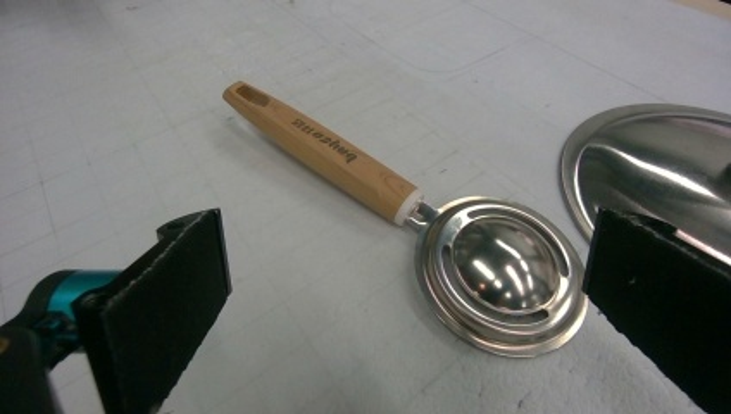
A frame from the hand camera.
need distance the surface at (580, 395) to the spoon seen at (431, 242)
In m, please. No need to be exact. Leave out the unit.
0.08
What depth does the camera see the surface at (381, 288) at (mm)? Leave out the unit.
156
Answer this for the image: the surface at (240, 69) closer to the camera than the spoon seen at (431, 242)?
no
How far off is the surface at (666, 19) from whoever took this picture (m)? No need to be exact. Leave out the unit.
0.28
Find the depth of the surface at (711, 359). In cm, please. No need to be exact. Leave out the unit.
6
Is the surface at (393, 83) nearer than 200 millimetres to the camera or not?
no
